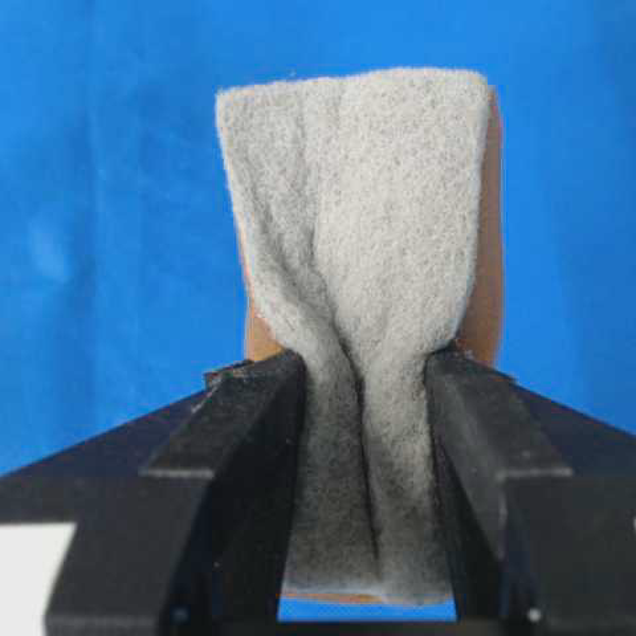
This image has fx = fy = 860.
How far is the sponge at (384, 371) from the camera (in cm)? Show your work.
Actual size: about 9.8 cm
Edges: (352, 77), (411, 604)
Size in pixels = sqrt((411 - 352)^2 + (604 - 77)^2) = 530 px
Distance = focal length * actual size / size in pixels = 860 * 9.8 / 530 = 15.9 cm
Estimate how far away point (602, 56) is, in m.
0.364
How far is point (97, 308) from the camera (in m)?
0.330
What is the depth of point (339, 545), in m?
0.157
